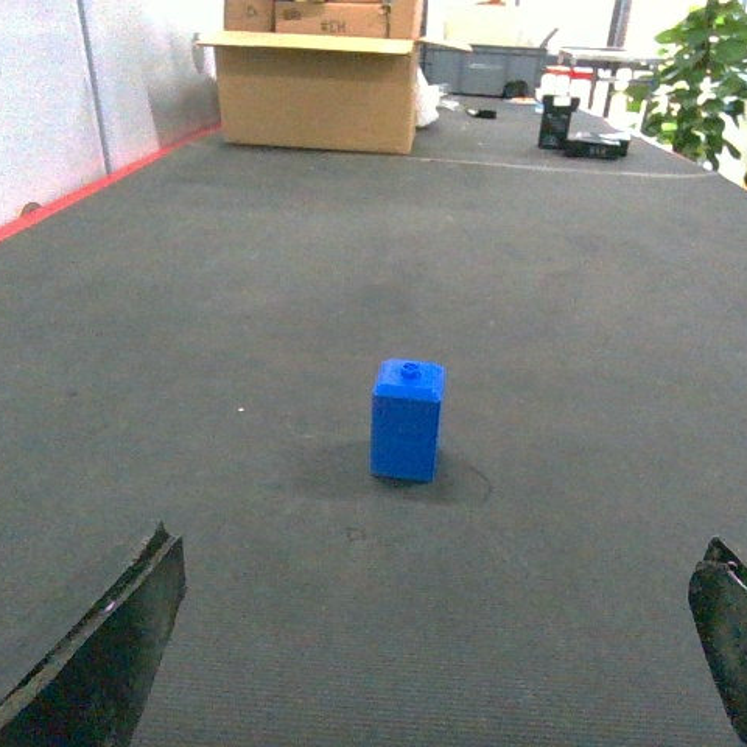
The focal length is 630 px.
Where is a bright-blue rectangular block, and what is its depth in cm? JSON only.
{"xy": [406, 396], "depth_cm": 40.5}
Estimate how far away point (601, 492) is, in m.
0.438
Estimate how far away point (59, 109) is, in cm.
104.3
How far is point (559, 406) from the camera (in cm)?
53.6
